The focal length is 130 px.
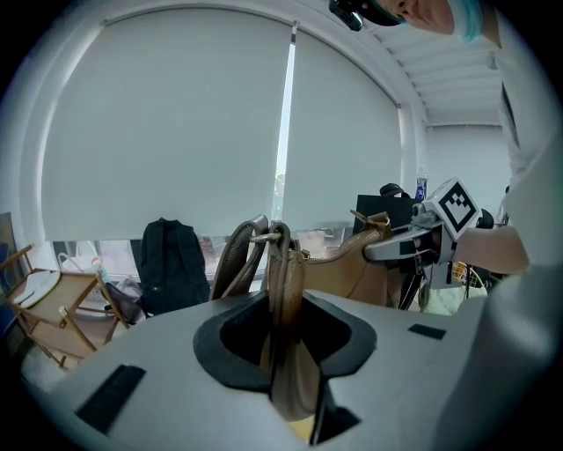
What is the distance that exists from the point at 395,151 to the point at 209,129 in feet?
6.725

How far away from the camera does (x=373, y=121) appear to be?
3.368 feet

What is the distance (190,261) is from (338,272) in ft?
2.213

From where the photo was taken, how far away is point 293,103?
27.08 inches

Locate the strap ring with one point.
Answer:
(265, 237)

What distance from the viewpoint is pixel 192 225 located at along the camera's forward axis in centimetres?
63.5

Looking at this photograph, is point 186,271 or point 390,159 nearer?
point 186,271

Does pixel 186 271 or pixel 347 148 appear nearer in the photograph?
pixel 186 271

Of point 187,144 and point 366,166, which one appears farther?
point 366,166

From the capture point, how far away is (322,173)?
0.871 metres

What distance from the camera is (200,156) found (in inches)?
22.73

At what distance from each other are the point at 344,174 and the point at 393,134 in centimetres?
128.2

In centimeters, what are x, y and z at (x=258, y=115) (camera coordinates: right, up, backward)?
(-14.3, 63.1, -63.9)

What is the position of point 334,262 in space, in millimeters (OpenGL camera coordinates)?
(53, -40, -129)

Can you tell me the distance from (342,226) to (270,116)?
954mm

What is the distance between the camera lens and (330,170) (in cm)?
89.3

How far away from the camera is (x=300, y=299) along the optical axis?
0.283 ft

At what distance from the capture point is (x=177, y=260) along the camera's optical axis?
535mm
